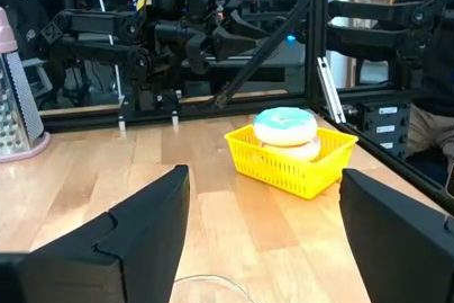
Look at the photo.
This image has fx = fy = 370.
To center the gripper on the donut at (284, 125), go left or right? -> Right, no doubt.
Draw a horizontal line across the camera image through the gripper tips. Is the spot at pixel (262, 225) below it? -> Yes.
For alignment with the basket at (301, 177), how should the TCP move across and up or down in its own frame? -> It's 77 millimeters right and 163 millimeters down.
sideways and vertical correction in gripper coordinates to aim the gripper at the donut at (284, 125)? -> It's 59 millimeters right and 110 millimeters down in the gripper's frame.
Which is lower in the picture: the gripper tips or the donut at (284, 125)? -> The gripper tips are lower in the picture.
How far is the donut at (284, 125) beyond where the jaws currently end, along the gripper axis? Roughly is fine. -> 336 millimeters forward.
